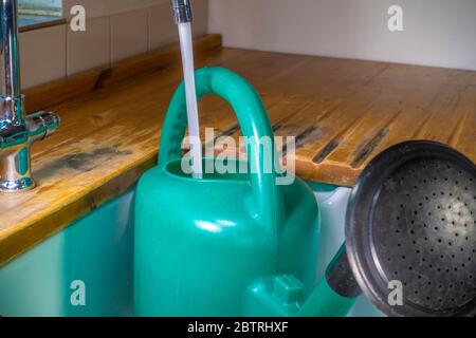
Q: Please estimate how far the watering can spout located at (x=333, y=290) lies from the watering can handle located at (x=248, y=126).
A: 0.7 feet.
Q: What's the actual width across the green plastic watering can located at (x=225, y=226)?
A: 0.7 feet.
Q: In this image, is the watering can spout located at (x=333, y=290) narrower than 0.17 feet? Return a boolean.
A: True
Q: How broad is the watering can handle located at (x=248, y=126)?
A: 0.4 feet.
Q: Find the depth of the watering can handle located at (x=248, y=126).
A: 4.3 feet.
